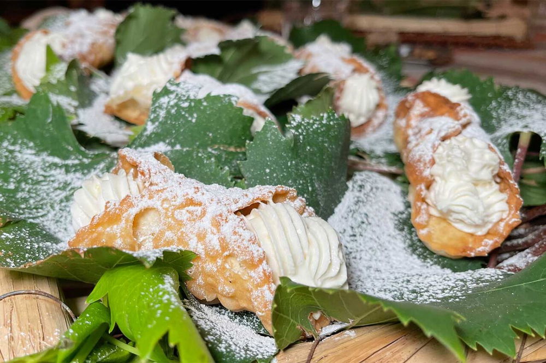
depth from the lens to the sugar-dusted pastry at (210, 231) 31.2 centimeters
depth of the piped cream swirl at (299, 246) 31.5 centimeters
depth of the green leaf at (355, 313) 30.5 centimeters
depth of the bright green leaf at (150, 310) 28.5 centimeters
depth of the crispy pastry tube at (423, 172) 38.2 centimeters
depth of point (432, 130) 39.9 centimeters
